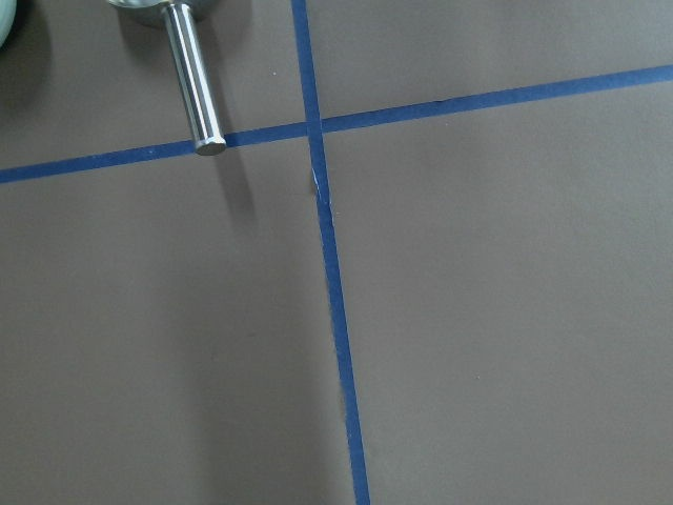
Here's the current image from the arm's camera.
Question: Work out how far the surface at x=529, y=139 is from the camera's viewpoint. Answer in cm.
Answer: 32.6

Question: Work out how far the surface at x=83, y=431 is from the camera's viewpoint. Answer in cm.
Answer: 35.1

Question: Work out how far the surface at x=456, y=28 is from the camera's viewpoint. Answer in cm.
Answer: 33.0

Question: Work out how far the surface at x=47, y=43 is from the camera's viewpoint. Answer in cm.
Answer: 35.2

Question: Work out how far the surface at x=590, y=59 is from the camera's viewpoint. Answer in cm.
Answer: 32.3

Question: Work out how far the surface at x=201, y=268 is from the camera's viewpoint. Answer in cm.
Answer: 34.4

